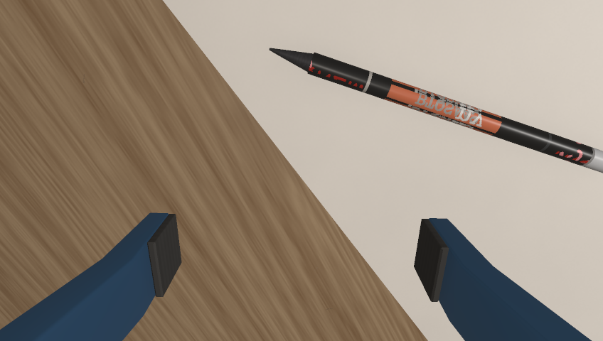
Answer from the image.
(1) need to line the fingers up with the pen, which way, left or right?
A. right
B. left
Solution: A
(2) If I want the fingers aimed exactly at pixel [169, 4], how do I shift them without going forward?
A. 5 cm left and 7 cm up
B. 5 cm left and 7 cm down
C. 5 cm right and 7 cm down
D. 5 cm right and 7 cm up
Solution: A
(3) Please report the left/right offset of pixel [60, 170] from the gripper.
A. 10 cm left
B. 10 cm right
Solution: A
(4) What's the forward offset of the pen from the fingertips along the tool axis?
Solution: 3 cm
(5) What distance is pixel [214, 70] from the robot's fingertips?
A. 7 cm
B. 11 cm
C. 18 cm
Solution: A
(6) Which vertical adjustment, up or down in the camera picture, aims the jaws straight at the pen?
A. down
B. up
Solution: B
